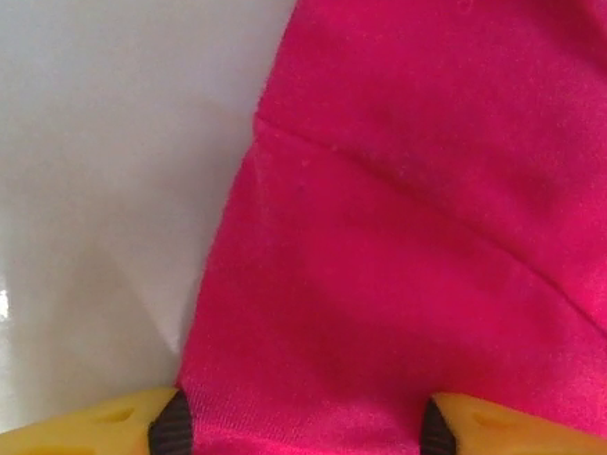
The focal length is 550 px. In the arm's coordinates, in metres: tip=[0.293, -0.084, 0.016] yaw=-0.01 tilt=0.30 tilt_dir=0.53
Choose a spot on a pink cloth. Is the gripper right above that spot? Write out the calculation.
Pink cloth: pixel (491, 201)
Going straight down, the gripper lands at: (303, 416)
Error right in the image ≈ 0.033 m
Error up in the image ≈ 0.035 m
Image right, in the arm's axes = (cos(yaw), sin(yaw)) = (cos(-0.01), sin(-0.01)) = (1.000, -0.010)
Image up, in the arm's axes = (-sin(yaw), cos(yaw)) = (0.010, 1.000)
Move = error right · image right + error up · image up = 0.033 · (1.000, -0.010) + 0.035 · (0.010, 1.000) = (0.033, 0.035) m
Target = tip + move = (0.293, -0.084) + (0.033, 0.035) = (0.326, -0.049) m
Distance to move = √(0.033² + 0.035²) = 0.048 m
Lined up (within 0.02 m)? 0.048 ≥ 0.02, so no
